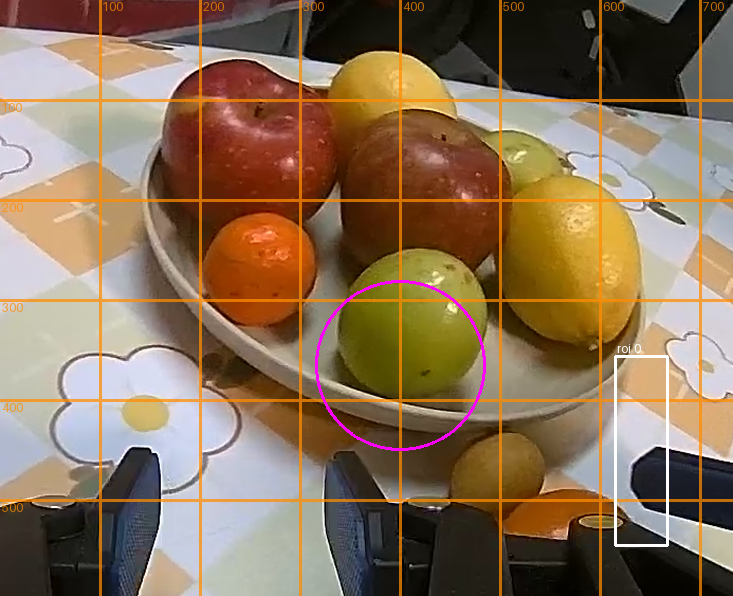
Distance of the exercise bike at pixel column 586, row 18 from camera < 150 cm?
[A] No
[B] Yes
B
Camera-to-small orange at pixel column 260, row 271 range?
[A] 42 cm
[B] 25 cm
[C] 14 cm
B
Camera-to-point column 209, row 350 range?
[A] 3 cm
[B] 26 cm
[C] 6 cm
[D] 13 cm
B
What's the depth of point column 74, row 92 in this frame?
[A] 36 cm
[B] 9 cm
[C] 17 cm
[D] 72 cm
A
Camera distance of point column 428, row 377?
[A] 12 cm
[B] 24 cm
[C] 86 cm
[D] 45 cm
B
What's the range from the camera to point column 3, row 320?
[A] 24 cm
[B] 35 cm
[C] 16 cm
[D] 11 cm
A
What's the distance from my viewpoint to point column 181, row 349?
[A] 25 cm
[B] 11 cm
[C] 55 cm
A
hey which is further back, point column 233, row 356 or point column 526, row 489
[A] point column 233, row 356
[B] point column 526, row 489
A
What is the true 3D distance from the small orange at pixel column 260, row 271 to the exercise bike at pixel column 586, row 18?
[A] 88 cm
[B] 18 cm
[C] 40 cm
A
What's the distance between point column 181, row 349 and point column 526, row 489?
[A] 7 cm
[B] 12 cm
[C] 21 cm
B
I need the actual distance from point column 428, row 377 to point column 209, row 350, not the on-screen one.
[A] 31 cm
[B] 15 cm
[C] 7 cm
C
